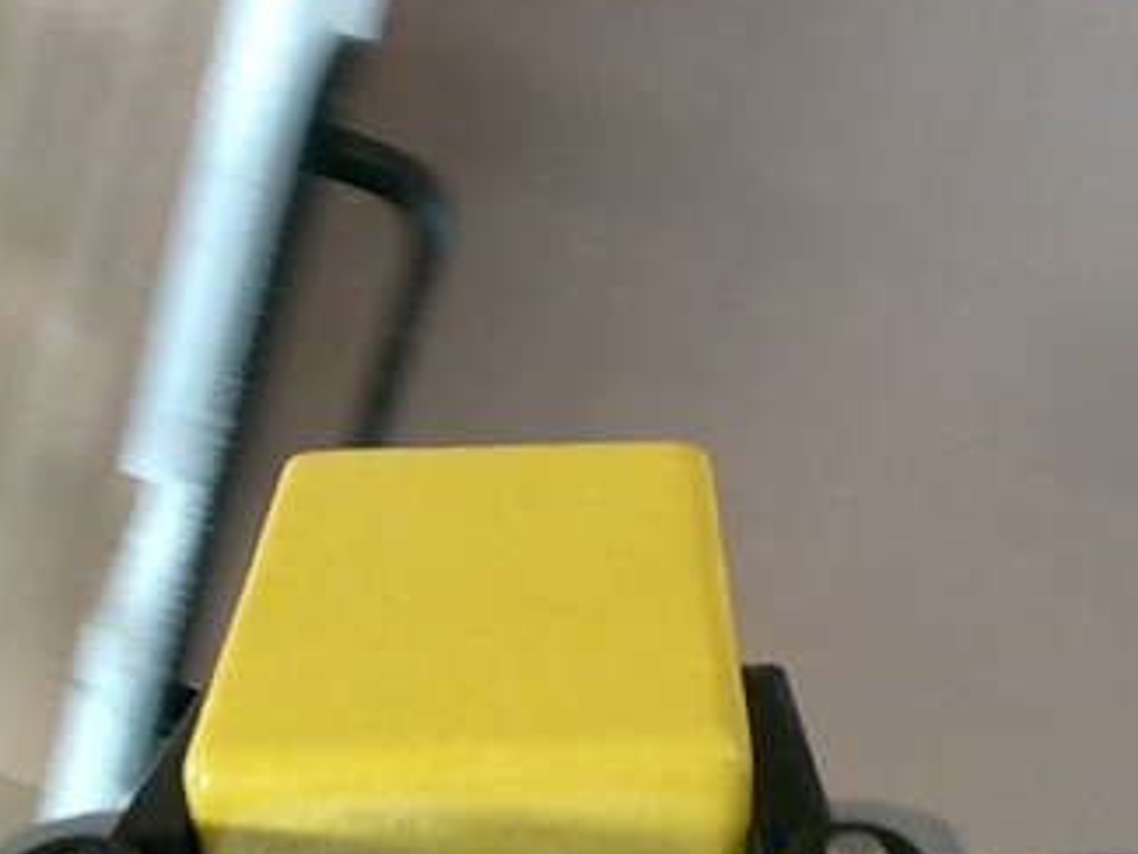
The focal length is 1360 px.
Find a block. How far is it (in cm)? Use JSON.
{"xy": [474, 747], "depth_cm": 12.1}
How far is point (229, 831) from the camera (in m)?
0.121
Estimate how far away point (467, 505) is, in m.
0.153
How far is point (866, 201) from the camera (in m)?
0.423
